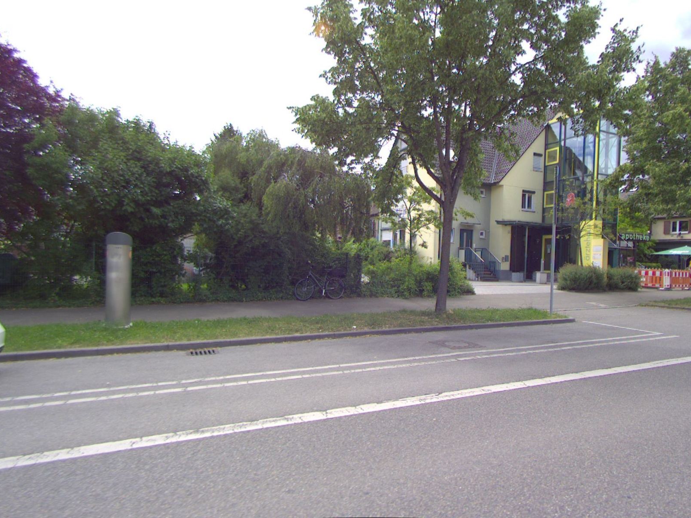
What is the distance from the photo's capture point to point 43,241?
1113 centimetres

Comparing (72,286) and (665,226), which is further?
(665,226)

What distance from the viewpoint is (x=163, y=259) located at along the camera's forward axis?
1215 cm

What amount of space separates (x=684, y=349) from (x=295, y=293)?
384 inches

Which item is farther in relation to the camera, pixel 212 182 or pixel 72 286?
pixel 212 182

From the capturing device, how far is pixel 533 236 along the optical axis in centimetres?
2833

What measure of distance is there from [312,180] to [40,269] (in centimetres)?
775

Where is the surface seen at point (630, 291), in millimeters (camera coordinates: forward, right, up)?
(18714, 13112, -1450)

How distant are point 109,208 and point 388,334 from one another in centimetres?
865

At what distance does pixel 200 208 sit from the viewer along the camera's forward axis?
12090 mm

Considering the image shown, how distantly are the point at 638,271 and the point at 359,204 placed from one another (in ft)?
53.1

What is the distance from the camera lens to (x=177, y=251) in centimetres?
1215

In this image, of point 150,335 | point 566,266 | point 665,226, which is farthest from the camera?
point 665,226

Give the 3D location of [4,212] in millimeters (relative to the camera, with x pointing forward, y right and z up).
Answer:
(10829, -8169, 1074)

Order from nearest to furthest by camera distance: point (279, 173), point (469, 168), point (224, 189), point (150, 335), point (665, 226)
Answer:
point (150, 335)
point (469, 168)
point (279, 173)
point (224, 189)
point (665, 226)

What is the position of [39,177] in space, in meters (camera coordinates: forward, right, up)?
(10.42, -7.09, 1.82)

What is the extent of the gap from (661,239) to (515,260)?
26.5m

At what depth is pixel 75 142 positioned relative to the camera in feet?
38.7

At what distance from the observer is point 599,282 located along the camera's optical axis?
20.0 m

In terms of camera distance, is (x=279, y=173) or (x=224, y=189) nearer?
(x=279, y=173)

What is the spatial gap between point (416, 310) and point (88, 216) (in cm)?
872

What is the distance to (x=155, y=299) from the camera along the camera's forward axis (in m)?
11.8

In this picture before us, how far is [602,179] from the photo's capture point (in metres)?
18.5
